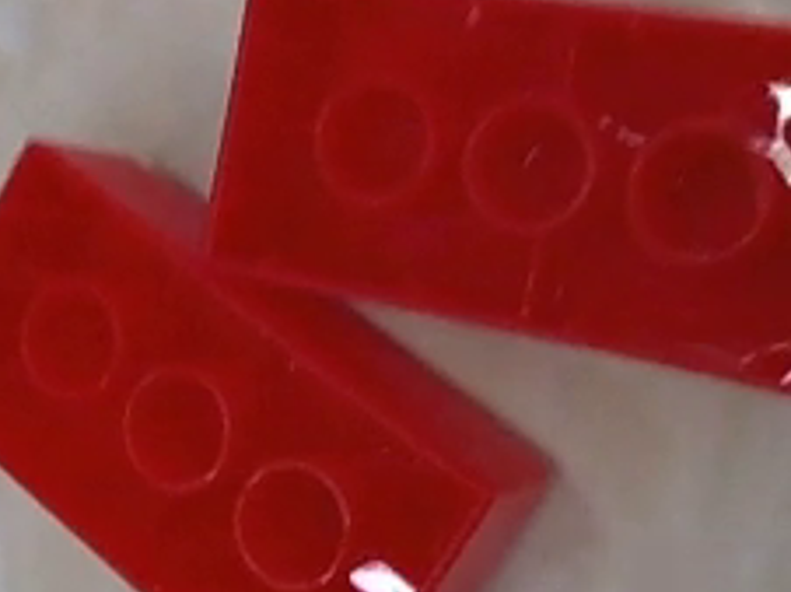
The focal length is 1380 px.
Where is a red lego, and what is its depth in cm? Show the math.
Location: (610, 176)
Opposite edges: (530, 331), (586, 6)
Size in the image = √((586 − 530)² + (331 − 6)²) = 330 px
Physical size ≈ 3.0 cm
Distance = focal length × physical size ÷ size in the image = 1380 × 3.0 ÷ 330 = 12.5 cm
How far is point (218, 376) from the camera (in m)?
0.14
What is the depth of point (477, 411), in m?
0.15
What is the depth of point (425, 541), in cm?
12.9
